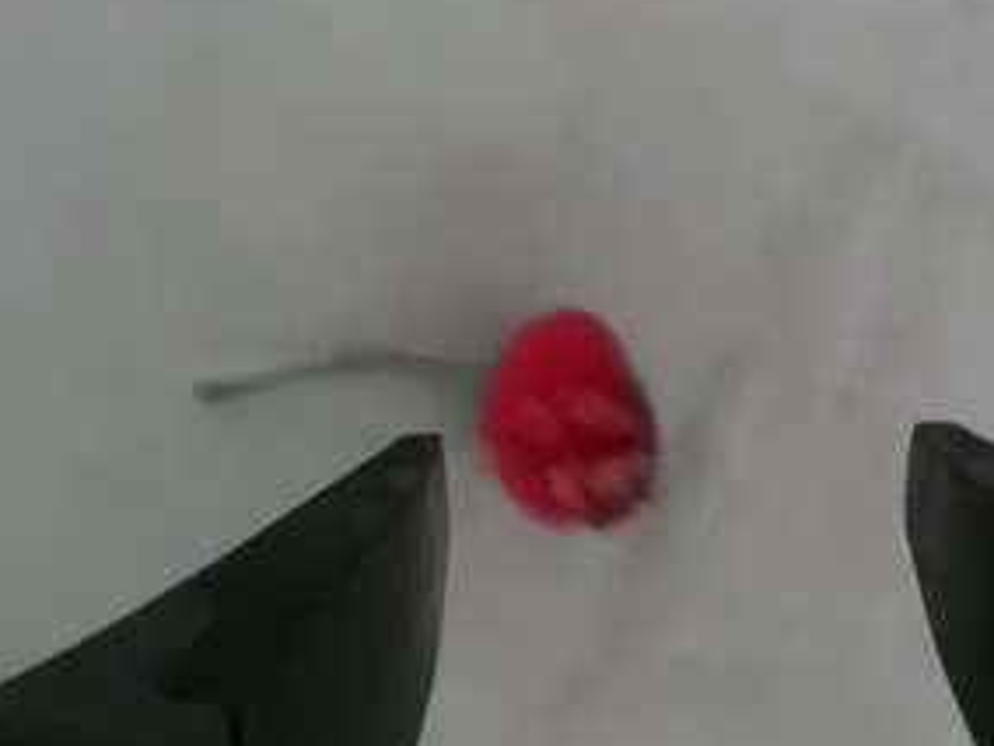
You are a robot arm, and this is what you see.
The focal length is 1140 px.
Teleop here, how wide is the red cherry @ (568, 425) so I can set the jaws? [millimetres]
Approximately 19 mm
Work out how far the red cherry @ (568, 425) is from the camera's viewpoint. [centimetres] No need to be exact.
Approximately 12 cm
